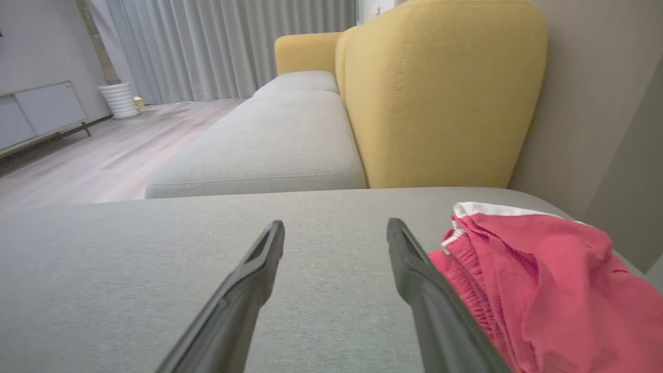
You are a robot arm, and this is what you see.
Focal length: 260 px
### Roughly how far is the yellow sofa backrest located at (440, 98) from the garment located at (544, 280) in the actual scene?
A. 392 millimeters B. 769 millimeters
A

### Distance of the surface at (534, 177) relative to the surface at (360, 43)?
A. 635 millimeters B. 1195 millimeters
A

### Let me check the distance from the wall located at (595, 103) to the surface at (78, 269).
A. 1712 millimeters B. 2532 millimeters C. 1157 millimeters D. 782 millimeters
D

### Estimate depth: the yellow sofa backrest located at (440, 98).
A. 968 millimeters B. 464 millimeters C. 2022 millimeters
B

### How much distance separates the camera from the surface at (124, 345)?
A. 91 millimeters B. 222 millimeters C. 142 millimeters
B

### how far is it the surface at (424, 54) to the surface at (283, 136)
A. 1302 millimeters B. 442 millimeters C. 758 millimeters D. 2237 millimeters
B

